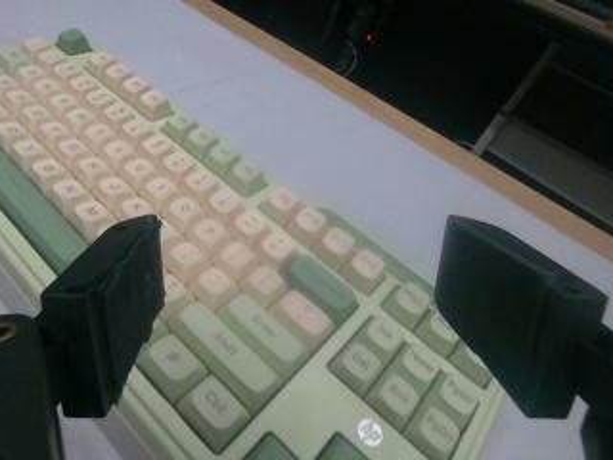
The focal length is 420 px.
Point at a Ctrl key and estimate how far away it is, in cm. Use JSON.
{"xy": [213, 411], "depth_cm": 14.8}
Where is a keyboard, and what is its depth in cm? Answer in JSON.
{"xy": [305, 361], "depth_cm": 17.6}
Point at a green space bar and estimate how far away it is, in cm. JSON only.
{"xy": [35, 215], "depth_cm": 18.9}
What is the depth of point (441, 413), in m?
0.167
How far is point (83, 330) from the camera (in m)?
0.066
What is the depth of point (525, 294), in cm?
7.4
